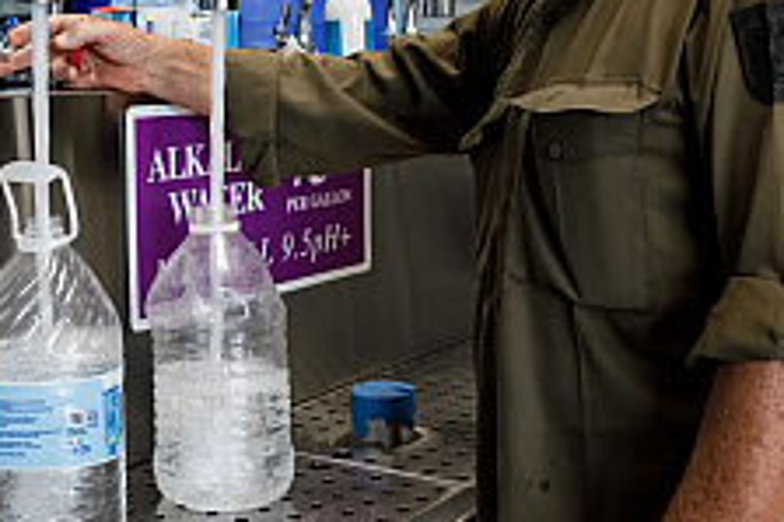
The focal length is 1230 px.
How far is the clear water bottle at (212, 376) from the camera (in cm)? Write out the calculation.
Endpoints: (214, 204), (225, 512)
True size ≈ 40.3 cm
Apparent size = √((225 − 214)² + (512 − 204)²) = 308 px
Distance from the camera = focal length × true size / apparent size = 1230 × 40.3 / 308 = 160.9 cm
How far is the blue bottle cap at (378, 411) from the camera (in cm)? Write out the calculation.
Endpoints: (349, 411), (415, 411)
True size ≈ 9.5 cm
Apparent size = 415 − 349 = 66 px
Distance from the camera = focal length × true size / apparent size = 1230 × 9.5 / 66 = 177.0 cm
